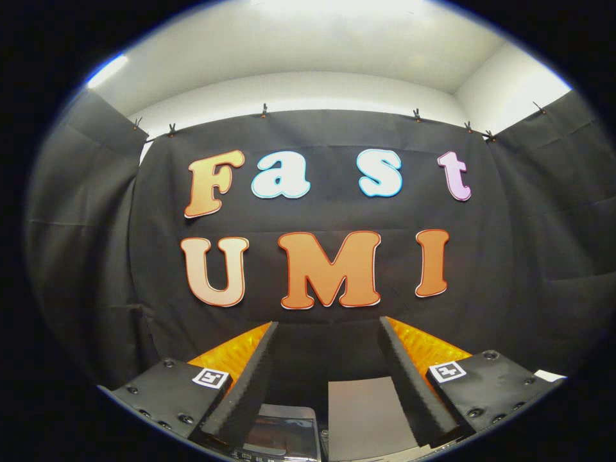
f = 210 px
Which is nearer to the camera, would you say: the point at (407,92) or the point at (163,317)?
From the camera's viewpoint, the closer of the point at (407,92) and the point at (163,317) is the point at (163,317).

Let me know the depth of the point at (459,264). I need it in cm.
The point at (459,264) is at a depth of 72.5 cm.

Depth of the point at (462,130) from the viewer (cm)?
Along the camera's viewing axis, the point at (462,130) is 89.0 cm out.

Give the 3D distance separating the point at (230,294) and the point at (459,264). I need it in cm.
Going straight from the point at (230,294) to the point at (459,264) covers 99.0 cm.

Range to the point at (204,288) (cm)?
The point at (204,288) sits 76.2 cm from the camera.

